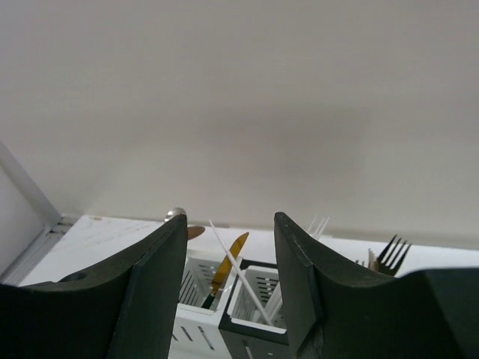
How far to go forward till I'm level with the fork at (391, 253)? No need to be exact.

8cm.

is the fork at (391, 253) left of the jaws

No.

remaining fingertip advance to the gold knife at (236, 244)? No need to be exact.

12cm.

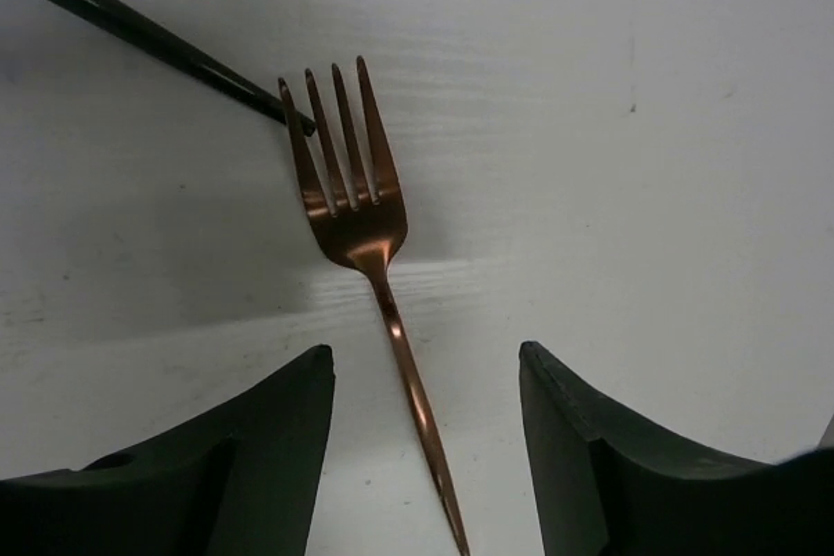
How far to go forward till I'm level with the dark slim utensil at (140, 31)? No need to be exact.

4cm.

is the copper fork at (353, 213) left of the jaws

Yes.

remaining fingertip advance to the copper fork at (353, 213)? No need to be exact.

3cm.

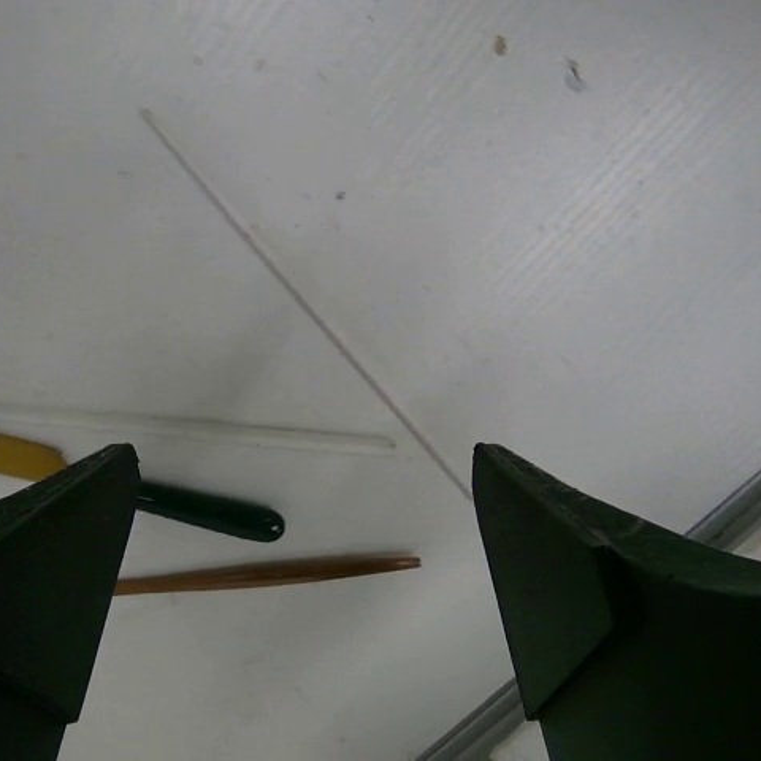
How far to go forward till I'm level with the dark handle at (206, 512)? No need to be exact.

4cm.

is the dark handle at (206, 512) left of the jaws

Yes.

remaining fingertip advance to the copper knife at (273, 573)? No need to be exact.

3cm.

